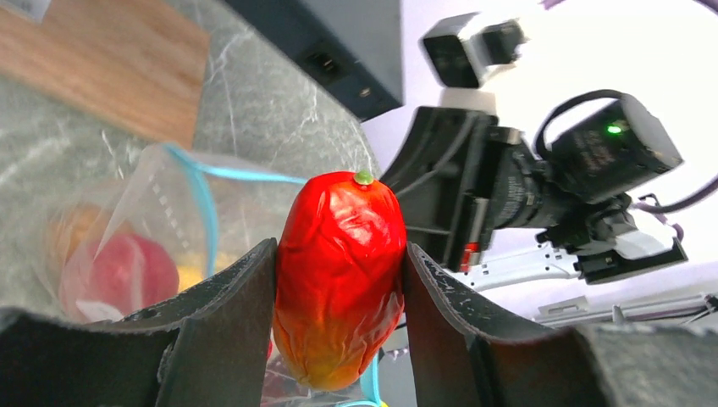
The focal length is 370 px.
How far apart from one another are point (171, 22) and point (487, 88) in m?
0.46

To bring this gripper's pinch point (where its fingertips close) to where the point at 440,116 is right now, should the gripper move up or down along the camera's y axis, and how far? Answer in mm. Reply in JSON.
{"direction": "up", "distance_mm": 74}

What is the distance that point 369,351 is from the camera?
13.6cm

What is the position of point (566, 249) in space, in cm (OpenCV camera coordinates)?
(18.2, 3.8, 31.6)

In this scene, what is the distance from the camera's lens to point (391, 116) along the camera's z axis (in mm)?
873

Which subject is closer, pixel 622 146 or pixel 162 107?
pixel 622 146

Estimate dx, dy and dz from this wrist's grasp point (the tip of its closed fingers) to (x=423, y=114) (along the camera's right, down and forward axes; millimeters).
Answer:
(50, -78, 94)

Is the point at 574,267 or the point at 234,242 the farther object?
the point at 574,267

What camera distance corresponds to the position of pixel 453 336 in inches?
2.79

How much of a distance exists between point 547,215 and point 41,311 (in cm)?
40.9

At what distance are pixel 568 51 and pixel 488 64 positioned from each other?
23.11 inches

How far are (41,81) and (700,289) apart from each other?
1091mm

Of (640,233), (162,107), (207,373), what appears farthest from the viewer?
(162,107)

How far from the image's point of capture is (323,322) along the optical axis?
0.13m

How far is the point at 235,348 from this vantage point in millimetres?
91

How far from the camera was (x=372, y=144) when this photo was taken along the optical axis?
91.5 cm

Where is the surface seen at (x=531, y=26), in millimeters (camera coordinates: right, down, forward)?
(105, -109, 220)

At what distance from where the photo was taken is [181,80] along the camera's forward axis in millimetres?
476

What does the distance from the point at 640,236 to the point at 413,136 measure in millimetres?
319

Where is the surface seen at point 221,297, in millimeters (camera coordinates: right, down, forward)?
(-33, 22, 87)

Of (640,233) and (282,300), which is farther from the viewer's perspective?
(640,233)

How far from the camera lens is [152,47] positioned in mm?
457

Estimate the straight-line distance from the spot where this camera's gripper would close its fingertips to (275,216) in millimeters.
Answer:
417

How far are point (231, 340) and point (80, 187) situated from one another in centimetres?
35.6

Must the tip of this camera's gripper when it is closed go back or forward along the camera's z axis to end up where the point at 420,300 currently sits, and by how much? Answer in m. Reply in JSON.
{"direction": "back", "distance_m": 0.044}

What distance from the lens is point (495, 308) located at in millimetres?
82

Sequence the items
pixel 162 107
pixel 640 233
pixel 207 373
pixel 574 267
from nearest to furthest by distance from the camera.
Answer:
1. pixel 207 373
2. pixel 640 233
3. pixel 162 107
4. pixel 574 267
